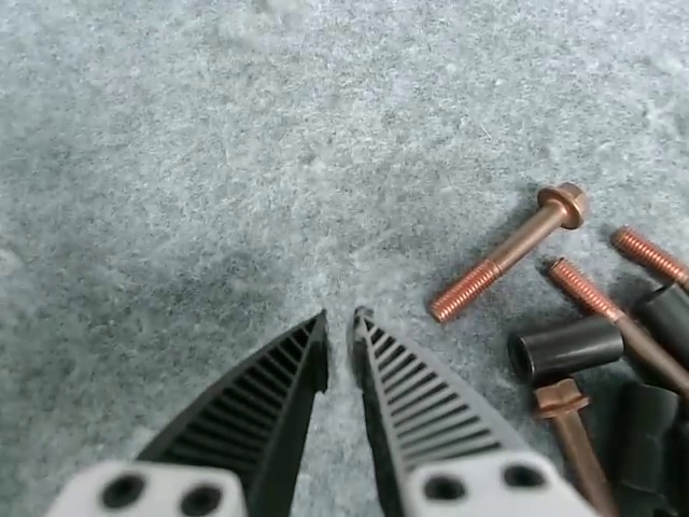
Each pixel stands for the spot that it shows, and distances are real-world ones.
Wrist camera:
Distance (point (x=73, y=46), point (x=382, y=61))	14 cm
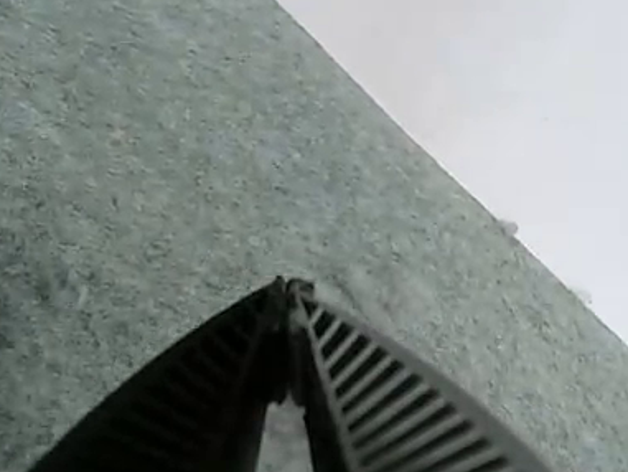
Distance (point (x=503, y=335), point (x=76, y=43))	25 cm
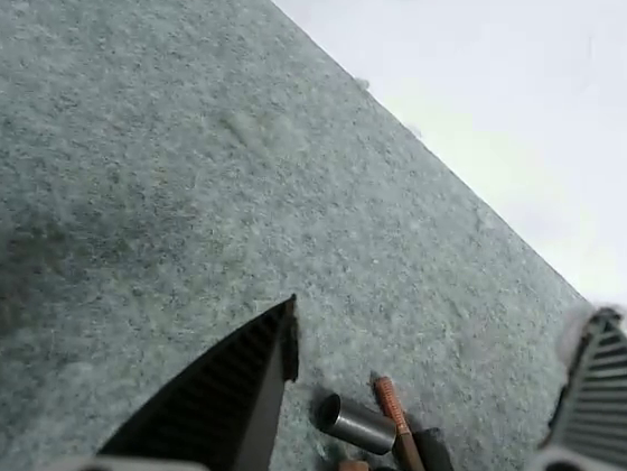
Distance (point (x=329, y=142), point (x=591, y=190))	24 cm
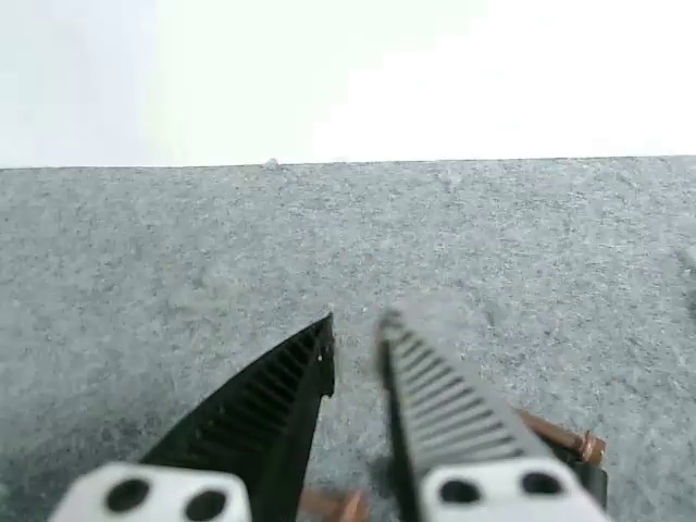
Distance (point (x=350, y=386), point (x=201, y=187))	24 cm
